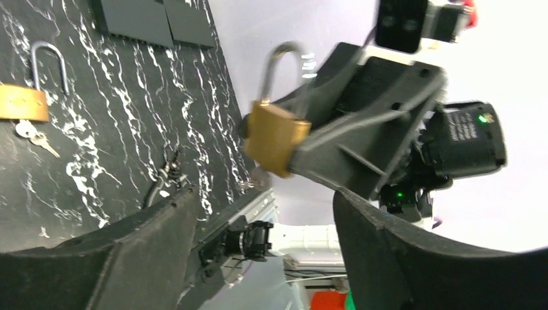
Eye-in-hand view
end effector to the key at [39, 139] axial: 19 cm
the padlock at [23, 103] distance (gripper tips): 41 cm
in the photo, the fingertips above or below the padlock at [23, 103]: Below
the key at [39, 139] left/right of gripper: Left
